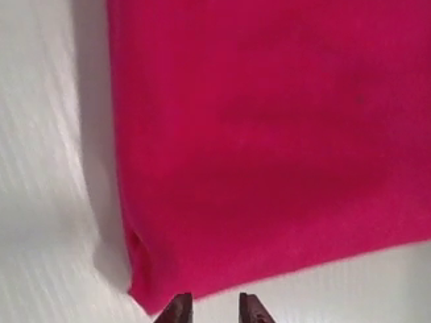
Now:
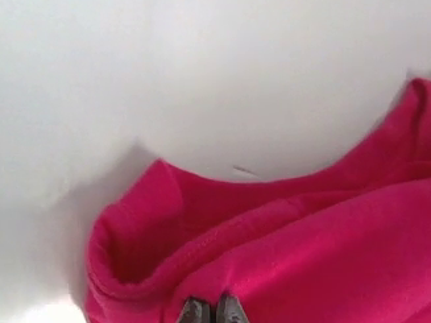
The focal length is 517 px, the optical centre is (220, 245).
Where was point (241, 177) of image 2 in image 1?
out of view
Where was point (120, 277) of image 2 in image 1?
moved
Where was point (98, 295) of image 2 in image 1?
moved
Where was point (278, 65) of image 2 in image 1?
out of view
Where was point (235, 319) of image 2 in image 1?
on the gripper
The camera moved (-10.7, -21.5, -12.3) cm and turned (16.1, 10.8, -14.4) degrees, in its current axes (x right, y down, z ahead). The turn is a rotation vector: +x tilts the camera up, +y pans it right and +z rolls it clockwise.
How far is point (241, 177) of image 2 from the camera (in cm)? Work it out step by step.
Match in image 1: out of view, so can't triangulate
Depth ≈ 18.8 cm
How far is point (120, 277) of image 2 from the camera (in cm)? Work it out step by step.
Match in image 1: it moved, so can't triangulate
Depth ≈ 15.8 cm
